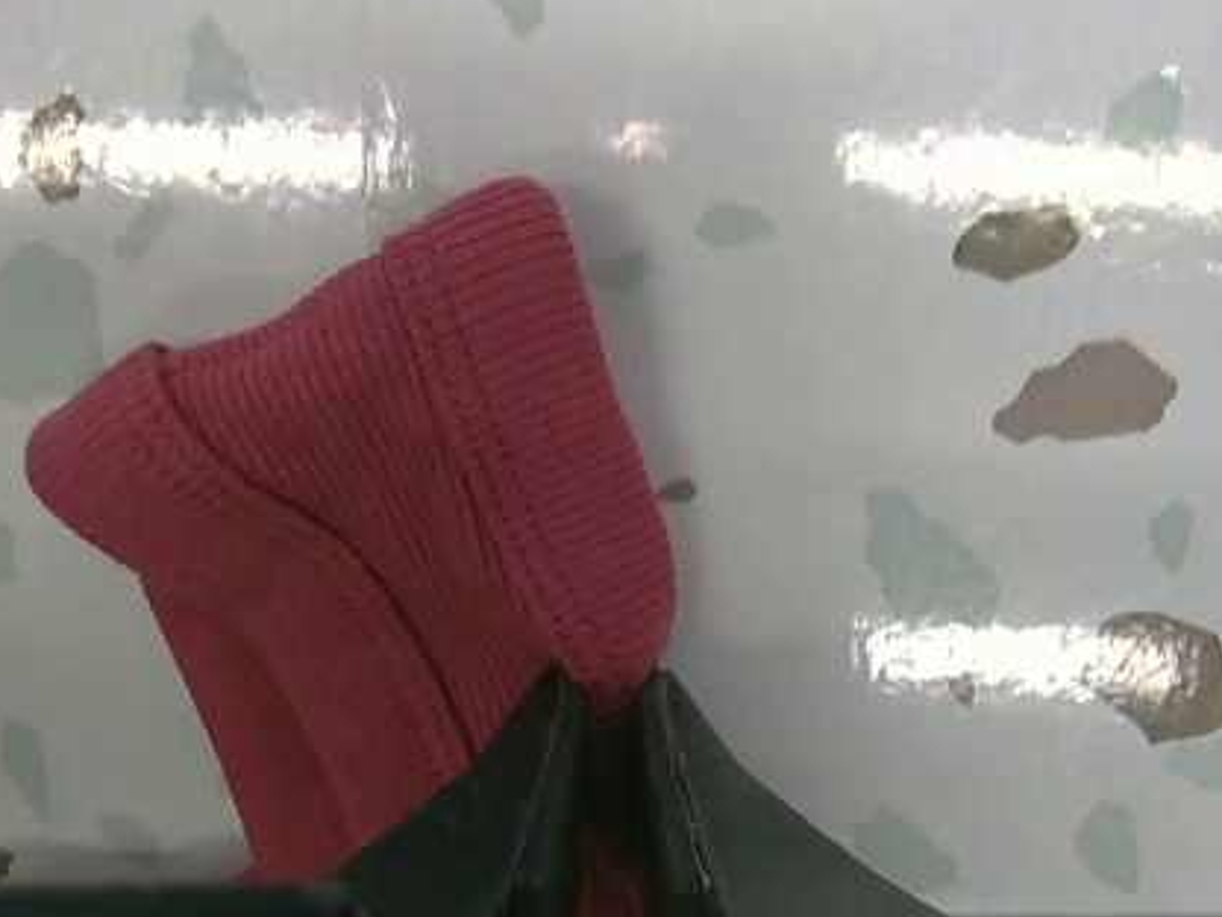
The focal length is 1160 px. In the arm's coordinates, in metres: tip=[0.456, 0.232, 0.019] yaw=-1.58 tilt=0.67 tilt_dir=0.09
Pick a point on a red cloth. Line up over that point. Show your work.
Red cloth: pixel (377, 504)
Where the gripper would land: (608, 697)
Gap right in the picture ≈ -0.026 m
Gap up in the picture ≈ 0.027 m
Picture right, in the arm's axes = (cos(yaw), sin(yaw)) = (cos(-1.58), sin(-1.58)) = (-0.009, -1.000)
Picture up, in the arm's axes = (-sin(yaw), cos(yaw)) = (1.000, -0.009)
Move = gap right · picture right + gap up · picture up = -0.026 · (-0.009, -1.000) + 0.027 · (1.000, -0.009) = (0.027, 0.026) m
New position = tip + move = (0.456, 0.232) + (0.027, 0.026) = (0.483, 0.258) m
Length of the move = √(0.027² + 0.026²) = 0.037 m
Lined up before the move (within 0.02 m)? 0.037 ≥ 0.02, so no
